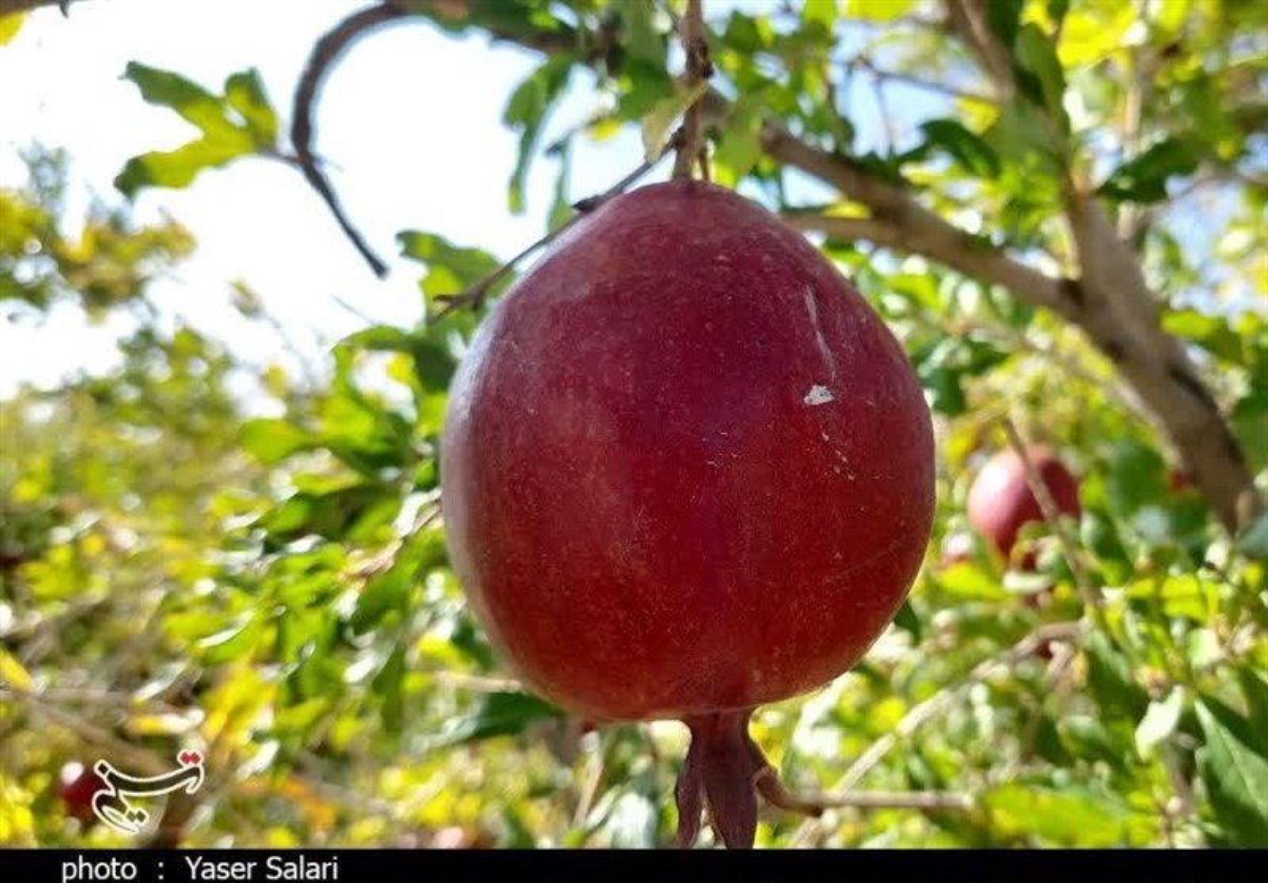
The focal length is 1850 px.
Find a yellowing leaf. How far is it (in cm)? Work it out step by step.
Position in the image: (666, 119)
Opposite edges: (644, 152), (698, 83)
Apparent size = sqrt((698 - 644)**2 + (152 - 83)**2) = 88 px
Physical size ~ 1.6 cm
Distance = focal length * physical size / apparent size = 1850 * 1.6 / 88 = 33.6 cm
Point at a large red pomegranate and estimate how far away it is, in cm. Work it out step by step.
Position in the image: (688, 476)
Opposite edges: (669, 186), (726, 842)
Apparent size = sqrt((726 - 669)**2 + (842 - 186)**2) = 658 px
Physical size ~ 11.0 cm
Distance = focal length * physical size / apparent size = 1850 * 11.0 / 658 = 30.9 cm
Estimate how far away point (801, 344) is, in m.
0.31
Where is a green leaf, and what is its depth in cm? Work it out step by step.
Position in the image: (533, 118)
Opposite edges: (511, 210), (550, 57)
Apparent size = sqrt((550 - 511)**2 + (210 - 57)**2) = 158 px
Physical size ~ 3.7 cm
Distance = focal length * physical size / apparent size = 1850 * 3.7 / 158 = 43.3 cm
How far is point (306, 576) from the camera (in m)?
0.42
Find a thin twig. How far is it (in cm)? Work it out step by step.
Position in the image: (932, 712)
Opposite edges: (790, 842), (1081, 623)
Apparent size = sqrt((1081 - 790)**2 + (842 - 623)**2) = 364 px
Physical size ~ 9.7 cm
Distance = focal length * physical size / apparent size = 1850 * 9.7 / 364 = 49.3 cm
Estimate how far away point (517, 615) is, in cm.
31.4
